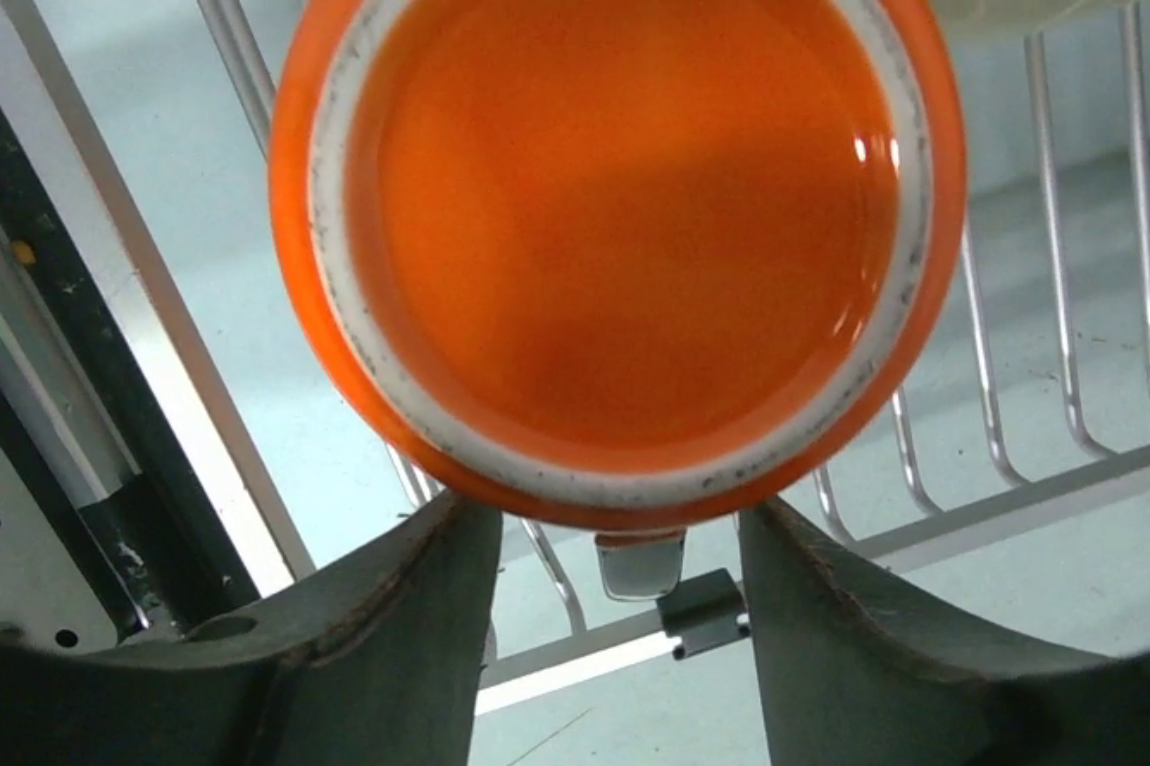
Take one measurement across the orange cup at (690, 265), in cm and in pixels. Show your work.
True span ≈ 7.6 cm
Edge pixels: (283, 265), (952, 265)
Span in the image = 952 − 283 = 669 px
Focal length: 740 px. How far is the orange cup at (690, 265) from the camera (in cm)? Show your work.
Distance from the camera = focal length × true span / span in the image = 740 × 7.6 / 669 = 8.4 cm
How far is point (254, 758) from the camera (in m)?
0.061
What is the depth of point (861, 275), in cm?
8.6
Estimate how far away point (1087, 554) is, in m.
0.259
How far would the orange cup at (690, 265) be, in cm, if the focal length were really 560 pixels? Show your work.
Distance from the camera = focal length × true span / span in the image = 560 × 7.6 / 669 = 6.4 cm
